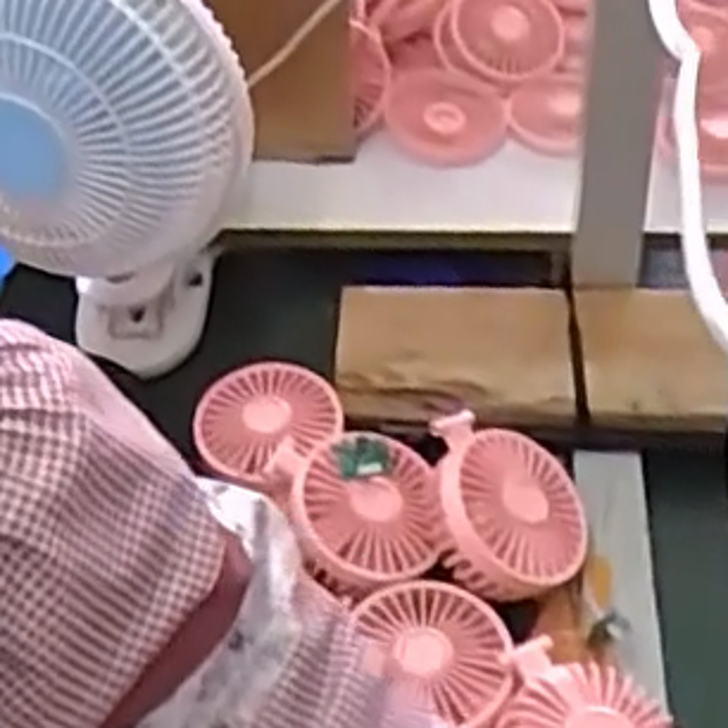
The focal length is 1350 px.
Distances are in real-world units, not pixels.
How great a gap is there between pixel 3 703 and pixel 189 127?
1.340 feet

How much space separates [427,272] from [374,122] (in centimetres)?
14.4

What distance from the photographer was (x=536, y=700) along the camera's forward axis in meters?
0.676

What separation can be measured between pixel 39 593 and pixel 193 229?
0.438 m

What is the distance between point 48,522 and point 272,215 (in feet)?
2.108

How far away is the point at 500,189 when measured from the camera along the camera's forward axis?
97.2 cm

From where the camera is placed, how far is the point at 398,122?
1.018m

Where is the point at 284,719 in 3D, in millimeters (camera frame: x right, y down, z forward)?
(-25, 108, 421)

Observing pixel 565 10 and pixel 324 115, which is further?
pixel 565 10

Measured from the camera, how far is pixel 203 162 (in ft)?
2.327

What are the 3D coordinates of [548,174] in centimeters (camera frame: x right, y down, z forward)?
(13.3, -13.8, 98.6)

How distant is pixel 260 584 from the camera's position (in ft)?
1.387

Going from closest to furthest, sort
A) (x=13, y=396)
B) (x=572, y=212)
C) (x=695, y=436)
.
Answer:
(x=13, y=396) < (x=695, y=436) < (x=572, y=212)

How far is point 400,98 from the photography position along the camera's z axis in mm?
1044

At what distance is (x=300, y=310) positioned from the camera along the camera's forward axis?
956 millimetres

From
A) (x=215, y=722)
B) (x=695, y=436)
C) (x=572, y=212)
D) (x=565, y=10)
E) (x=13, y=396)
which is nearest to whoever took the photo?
(x=13, y=396)

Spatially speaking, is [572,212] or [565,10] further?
[565,10]

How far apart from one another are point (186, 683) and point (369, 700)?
7.0cm

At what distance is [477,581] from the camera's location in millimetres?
742

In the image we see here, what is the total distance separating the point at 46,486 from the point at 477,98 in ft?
2.534

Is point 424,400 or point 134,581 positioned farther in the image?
point 424,400

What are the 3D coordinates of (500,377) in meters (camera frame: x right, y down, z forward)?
(0.084, 0.007, 0.847)

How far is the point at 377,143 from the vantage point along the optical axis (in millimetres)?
1007
